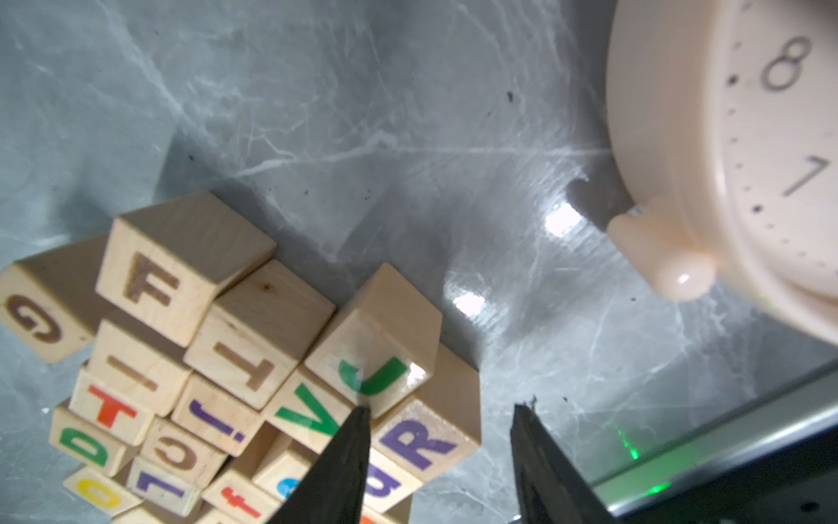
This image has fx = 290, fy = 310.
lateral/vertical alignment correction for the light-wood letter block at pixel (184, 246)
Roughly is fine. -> 3 inches left; 2 inches up
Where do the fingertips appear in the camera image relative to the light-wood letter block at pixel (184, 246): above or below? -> below
